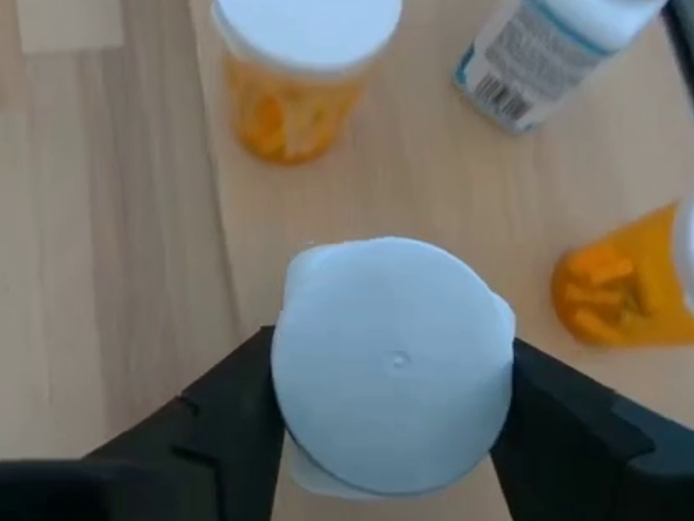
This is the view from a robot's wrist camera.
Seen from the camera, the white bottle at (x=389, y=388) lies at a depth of 0.084 m.
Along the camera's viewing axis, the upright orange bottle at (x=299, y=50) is 0.121 m out.
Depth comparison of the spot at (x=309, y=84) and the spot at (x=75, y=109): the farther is the spot at (x=75, y=109).
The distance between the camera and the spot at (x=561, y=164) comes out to 0.207 m.
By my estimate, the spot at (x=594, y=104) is 0.216 m from the camera.
